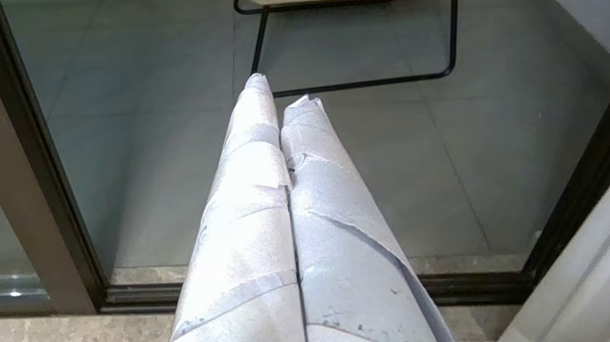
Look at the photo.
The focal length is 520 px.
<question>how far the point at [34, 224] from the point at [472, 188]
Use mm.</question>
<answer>1072 mm</answer>
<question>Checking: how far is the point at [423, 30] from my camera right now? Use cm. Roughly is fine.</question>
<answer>196 cm</answer>
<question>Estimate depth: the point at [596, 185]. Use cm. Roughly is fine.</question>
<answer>94 cm</answer>
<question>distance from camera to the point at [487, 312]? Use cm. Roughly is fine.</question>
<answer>115 cm</answer>
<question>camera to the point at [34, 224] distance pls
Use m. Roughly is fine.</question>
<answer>0.86 m</answer>
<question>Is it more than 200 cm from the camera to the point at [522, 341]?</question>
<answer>no</answer>
